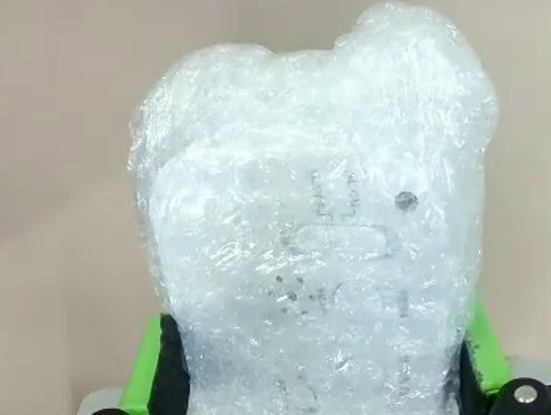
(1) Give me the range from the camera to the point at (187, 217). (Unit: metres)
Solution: 0.123
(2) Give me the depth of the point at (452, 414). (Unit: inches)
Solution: 5.4
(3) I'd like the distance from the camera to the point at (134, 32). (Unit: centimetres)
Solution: 36.7
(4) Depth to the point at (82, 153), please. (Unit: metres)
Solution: 0.394
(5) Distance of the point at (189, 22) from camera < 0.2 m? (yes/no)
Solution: no
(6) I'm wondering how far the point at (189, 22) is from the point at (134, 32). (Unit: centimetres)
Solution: 4.0
